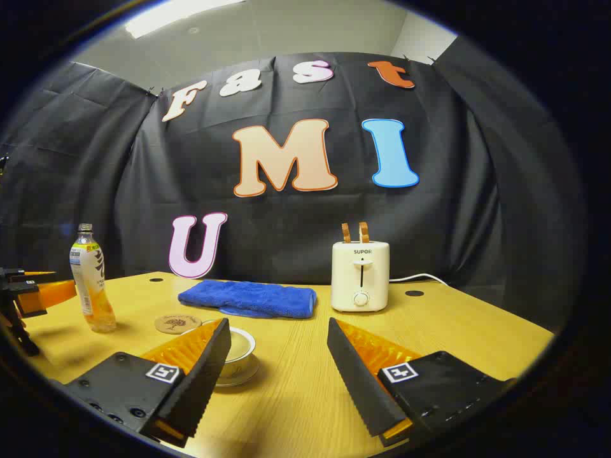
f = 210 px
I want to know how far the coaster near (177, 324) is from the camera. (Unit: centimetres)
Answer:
Approx. 29.3 cm
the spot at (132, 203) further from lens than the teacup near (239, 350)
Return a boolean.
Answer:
True
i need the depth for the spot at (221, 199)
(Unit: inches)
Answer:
Approx. 29.4 in
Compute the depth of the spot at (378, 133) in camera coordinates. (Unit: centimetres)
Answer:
Approx. 63.5 cm
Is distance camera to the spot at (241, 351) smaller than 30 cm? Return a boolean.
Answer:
True
